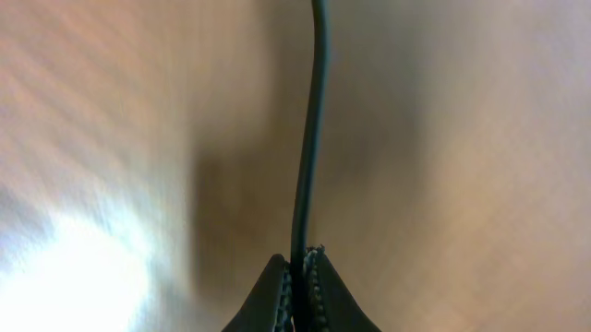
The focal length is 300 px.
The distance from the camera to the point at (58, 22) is 10.3 centimeters.
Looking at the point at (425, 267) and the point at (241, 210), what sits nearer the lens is the point at (241, 210).
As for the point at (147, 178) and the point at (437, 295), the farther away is the point at (437, 295).
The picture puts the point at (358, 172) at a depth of 14.0 centimeters.
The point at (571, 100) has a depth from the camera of 17.9 centimeters.
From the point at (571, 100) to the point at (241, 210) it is 20.5 centimeters.
